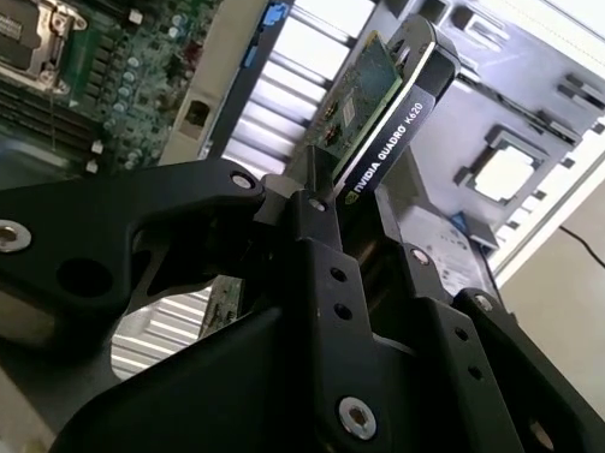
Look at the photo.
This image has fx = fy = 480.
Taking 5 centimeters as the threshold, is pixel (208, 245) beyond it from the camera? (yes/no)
Yes
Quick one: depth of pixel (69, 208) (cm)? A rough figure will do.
8
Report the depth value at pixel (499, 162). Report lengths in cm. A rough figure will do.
41
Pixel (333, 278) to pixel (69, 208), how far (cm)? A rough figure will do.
5
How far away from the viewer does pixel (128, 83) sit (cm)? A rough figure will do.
37
